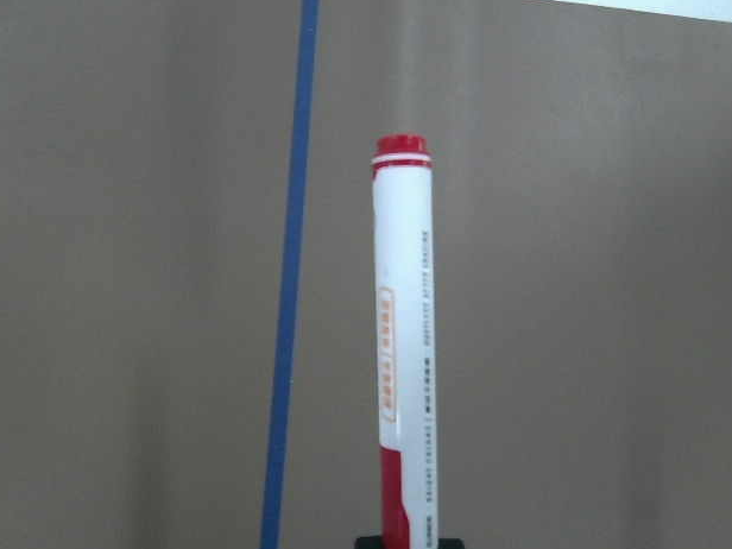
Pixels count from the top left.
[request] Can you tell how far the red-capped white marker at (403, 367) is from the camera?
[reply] 142 millimetres
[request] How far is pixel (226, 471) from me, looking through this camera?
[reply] 321 millimetres
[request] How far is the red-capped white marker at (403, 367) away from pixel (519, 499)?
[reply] 244 millimetres
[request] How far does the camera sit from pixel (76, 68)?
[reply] 340 millimetres
